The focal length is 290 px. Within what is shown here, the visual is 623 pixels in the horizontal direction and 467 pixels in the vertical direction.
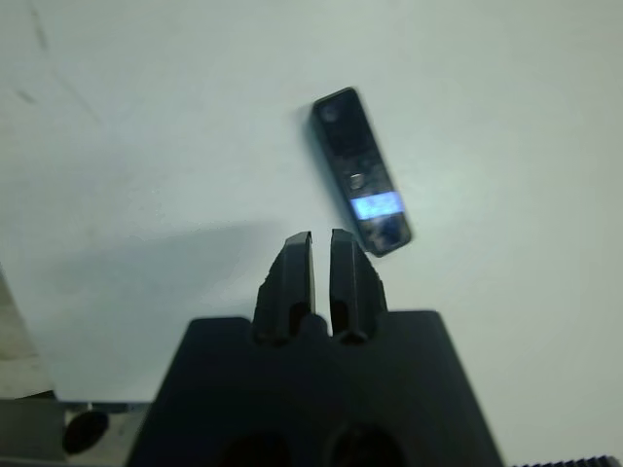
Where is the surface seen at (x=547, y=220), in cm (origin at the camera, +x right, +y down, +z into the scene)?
(15.9, -2.1, 20.2)

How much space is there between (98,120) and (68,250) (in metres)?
0.068

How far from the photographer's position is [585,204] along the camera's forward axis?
206mm

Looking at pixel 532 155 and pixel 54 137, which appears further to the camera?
pixel 532 155

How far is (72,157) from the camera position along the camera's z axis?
0.142m

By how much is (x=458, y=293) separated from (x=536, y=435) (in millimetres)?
152

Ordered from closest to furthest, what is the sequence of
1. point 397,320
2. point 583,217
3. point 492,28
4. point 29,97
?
1. point 397,320
2. point 29,97
3. point 492,28
4. point 583,217

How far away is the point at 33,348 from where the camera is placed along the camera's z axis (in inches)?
6.06

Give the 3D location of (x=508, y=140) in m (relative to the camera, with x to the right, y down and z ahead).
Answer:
(0.121, -0.071, 0.186)

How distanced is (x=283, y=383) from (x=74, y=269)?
0.159 meters

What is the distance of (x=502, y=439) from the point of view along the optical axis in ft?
0.743

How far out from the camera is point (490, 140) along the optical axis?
0.184m

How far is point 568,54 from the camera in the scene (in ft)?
0.605

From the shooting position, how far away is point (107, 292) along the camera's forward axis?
0.156m

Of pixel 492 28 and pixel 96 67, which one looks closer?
pixel 96 67

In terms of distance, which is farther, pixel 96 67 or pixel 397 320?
pixel 96 67

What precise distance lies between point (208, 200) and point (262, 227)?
0.032m

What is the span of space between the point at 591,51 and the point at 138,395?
0.366 meters

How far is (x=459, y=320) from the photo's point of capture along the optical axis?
201mm

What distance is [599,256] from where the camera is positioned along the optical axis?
8.50 inches

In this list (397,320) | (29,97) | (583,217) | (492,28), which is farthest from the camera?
(583,217)

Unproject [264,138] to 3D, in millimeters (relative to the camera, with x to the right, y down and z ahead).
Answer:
(-31, -61, 157)

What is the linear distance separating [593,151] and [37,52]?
0.336m
